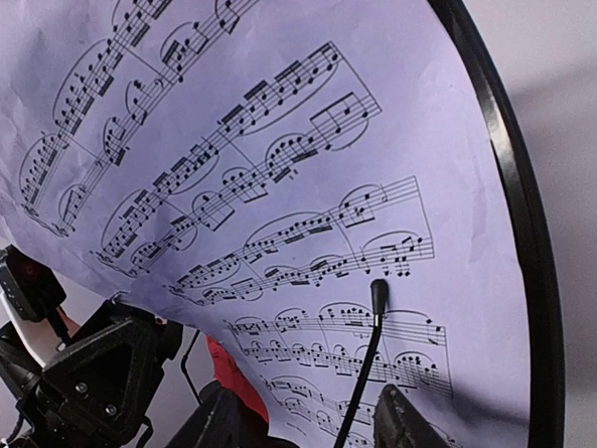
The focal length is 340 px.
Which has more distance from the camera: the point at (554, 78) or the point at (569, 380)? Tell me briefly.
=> Farther: the point at (569, 380)
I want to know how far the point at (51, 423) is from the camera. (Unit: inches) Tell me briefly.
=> Somewhere near 6.1 inches.
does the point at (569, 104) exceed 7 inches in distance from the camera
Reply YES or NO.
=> YES.
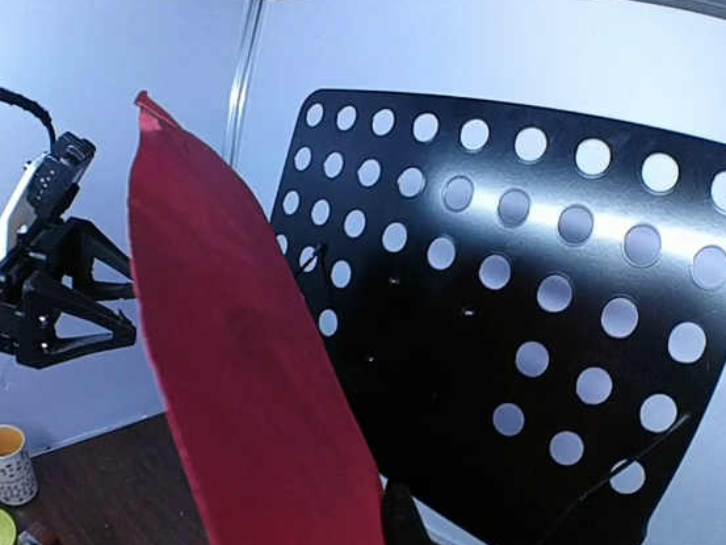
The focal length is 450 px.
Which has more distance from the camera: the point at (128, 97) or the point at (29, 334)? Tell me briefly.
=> Farther: the point at (128, 97)
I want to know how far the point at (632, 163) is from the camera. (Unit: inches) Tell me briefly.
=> Somewhere near 8.6 inches.
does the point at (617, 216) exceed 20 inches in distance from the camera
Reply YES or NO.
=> NO.
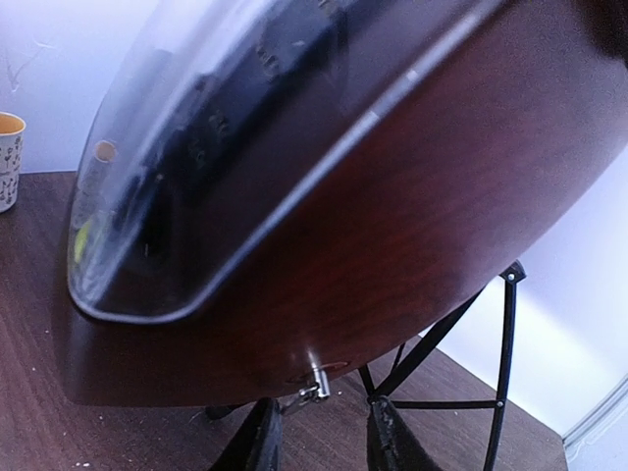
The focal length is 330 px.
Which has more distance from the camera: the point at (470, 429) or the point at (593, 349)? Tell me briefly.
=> Farther: the point at (593, 349)
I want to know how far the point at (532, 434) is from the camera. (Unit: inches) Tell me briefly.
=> Somewhere near 19.1 inches.
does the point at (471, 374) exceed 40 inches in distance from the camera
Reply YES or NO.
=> NO.
